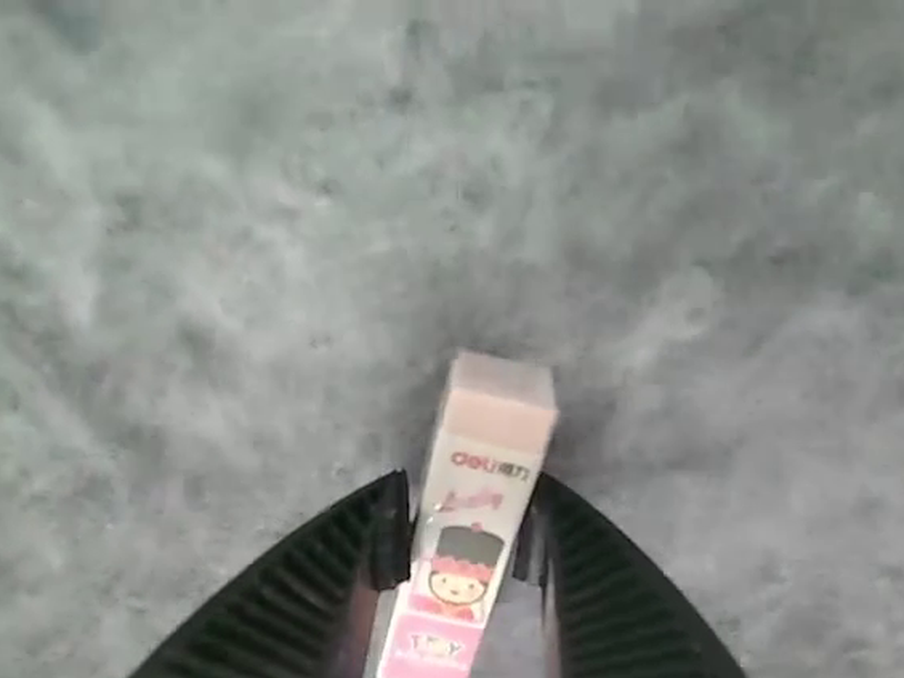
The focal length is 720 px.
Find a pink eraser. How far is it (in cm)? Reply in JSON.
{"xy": [499, 412], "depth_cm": 10.0}
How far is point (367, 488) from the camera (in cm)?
12.2
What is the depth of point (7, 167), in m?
0.105
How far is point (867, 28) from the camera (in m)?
0.094
